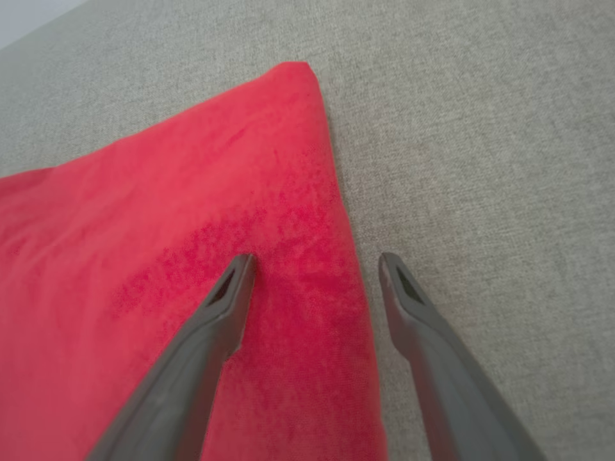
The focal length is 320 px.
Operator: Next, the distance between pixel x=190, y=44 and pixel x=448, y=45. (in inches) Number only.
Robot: 5.6
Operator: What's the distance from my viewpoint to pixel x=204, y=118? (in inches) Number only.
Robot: 5.3
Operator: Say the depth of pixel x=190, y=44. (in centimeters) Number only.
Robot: 18.4
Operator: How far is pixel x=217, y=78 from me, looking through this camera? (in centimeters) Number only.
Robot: 16.6
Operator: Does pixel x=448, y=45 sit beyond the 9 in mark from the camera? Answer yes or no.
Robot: no
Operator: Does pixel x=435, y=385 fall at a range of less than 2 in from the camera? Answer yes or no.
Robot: no
